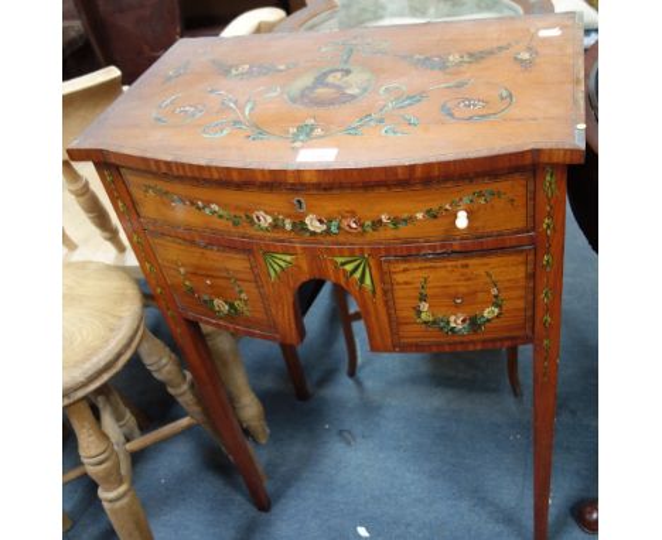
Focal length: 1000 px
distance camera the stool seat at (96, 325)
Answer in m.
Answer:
~1.280 metres
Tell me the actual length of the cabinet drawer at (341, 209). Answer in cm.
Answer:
~42.3 centimetres
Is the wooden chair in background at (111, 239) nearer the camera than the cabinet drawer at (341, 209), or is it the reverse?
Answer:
the cabinet drawer
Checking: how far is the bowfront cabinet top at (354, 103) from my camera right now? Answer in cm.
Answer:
~111.9 centimetres
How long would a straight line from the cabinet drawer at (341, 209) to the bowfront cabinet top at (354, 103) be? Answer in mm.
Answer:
~132 millimetres
